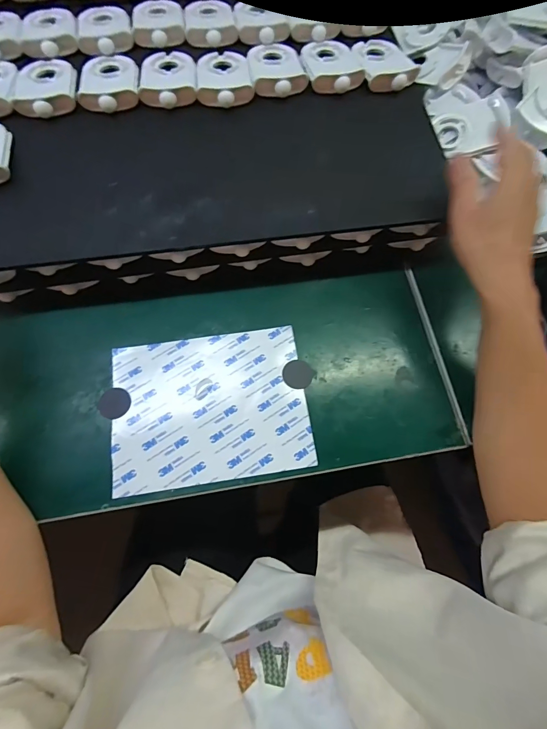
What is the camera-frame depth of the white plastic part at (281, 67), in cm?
39.4
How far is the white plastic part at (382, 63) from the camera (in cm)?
40.0
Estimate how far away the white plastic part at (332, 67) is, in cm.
39.8
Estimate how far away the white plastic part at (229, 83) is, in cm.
38.4
